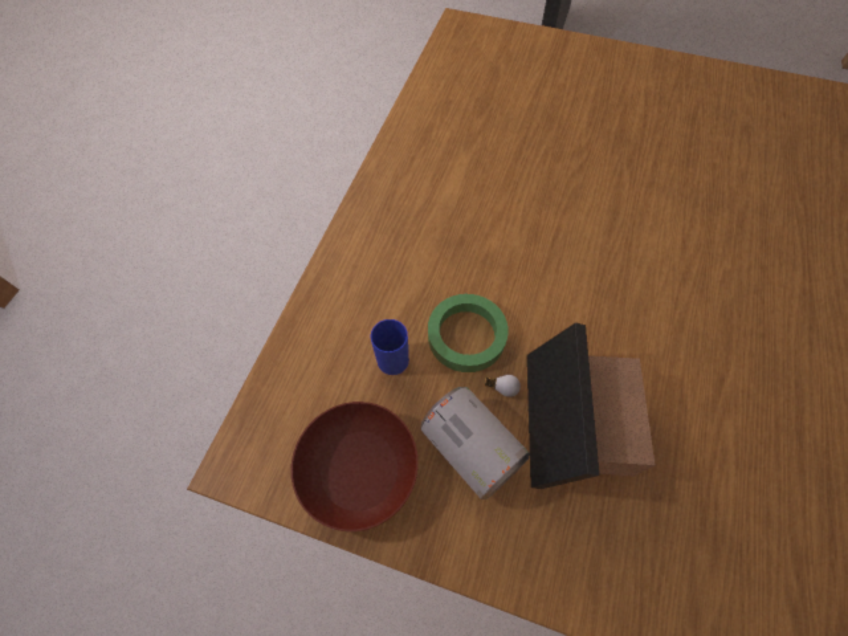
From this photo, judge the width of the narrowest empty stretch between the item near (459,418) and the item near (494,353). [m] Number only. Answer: 0.038
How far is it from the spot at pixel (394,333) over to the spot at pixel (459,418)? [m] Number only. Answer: 0.148
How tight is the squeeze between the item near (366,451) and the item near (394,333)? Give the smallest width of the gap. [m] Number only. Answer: 0.054
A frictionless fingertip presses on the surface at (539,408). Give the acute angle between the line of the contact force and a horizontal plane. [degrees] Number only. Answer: 22
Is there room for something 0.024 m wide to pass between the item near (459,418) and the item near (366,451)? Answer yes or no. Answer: no
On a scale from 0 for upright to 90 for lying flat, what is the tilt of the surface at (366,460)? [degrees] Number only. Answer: 90
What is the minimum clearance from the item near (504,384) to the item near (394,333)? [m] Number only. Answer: 0.101
